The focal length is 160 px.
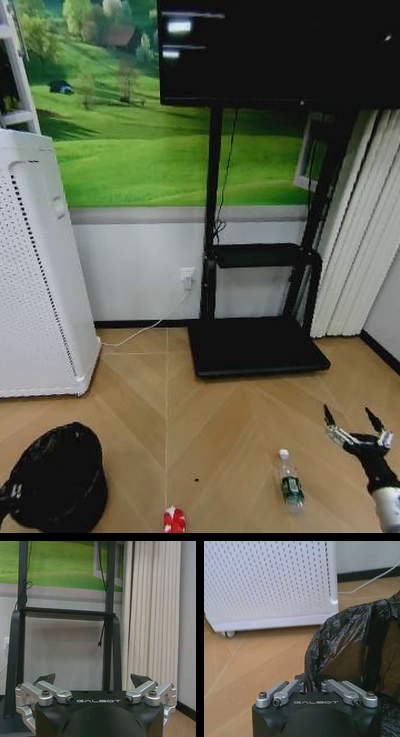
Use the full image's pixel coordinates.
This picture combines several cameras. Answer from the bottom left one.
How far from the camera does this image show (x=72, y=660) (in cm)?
108.9

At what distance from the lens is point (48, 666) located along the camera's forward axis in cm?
105.6

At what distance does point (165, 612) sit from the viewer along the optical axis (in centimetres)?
105.5

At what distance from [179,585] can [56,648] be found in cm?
90.6

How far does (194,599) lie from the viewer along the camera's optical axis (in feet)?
3.32

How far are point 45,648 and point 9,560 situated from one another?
0.61 meters

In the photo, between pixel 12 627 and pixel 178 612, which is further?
pixel 178 612

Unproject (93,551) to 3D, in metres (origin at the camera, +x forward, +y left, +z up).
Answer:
(1.091, 0.031, 0.598)

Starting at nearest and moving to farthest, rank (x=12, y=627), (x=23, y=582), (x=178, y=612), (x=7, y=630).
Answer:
1. (x=12, y=627)
2. (x=23, y=582)
3. (x=7, y=630)
4. (x=178, y=612)

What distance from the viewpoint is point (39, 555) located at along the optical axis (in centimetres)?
101.5

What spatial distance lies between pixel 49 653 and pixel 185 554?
3.608 ft

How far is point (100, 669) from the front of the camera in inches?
44.57

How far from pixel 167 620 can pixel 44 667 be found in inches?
33.96

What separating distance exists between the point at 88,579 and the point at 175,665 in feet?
2.68

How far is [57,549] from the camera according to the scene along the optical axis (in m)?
1.04

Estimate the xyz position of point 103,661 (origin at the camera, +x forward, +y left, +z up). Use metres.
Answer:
(1.038, -0.036, -0.144)

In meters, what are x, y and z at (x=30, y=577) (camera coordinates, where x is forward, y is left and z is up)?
(1.008, 0.437, 0.403)

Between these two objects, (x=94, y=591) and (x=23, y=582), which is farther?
(x=94, y=591)

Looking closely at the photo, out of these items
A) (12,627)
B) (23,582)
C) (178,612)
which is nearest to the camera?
(12,627)

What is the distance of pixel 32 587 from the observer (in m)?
1.02

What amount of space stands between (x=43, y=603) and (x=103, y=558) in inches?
20.27

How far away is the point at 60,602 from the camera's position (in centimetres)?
105.8
